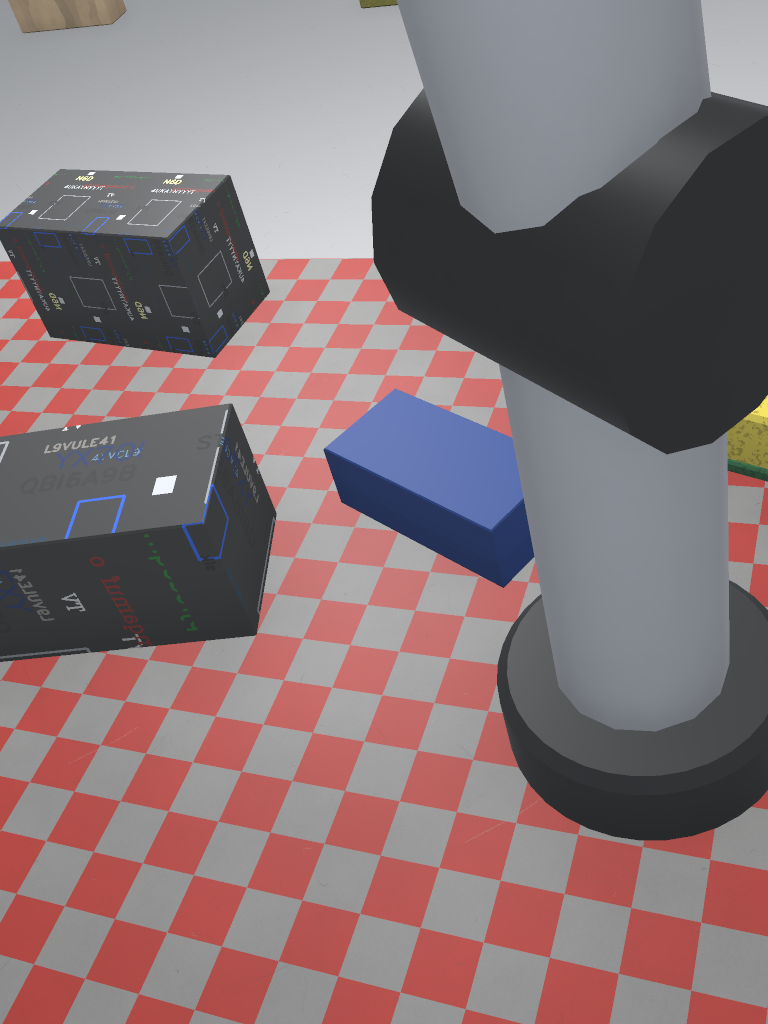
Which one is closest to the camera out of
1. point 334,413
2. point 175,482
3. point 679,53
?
point 679,53

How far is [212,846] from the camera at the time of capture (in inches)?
15.32

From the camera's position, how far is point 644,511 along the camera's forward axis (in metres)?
0.278

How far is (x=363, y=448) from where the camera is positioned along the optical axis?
1.546 feet

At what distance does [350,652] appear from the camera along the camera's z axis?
43.8 cm

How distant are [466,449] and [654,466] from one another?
0.191 meters

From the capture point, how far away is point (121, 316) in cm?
61.3

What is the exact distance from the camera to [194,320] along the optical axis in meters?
0.589

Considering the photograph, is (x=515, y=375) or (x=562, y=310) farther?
(x=515, y=375)

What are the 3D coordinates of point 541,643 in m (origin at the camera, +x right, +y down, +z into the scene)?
(0.053, 0.044, 0.376)

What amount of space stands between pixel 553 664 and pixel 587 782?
44mm

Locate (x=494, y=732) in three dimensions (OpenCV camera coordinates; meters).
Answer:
(0.039, 0.078, 0.397)

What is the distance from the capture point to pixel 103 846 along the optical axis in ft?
1.309

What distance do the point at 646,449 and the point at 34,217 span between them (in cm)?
44.5

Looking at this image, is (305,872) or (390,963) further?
(305,872)

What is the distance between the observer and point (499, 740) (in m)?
0.394

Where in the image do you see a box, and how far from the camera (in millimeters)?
(137, 259), 574 millimeters

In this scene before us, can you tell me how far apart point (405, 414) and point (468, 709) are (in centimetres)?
13.8
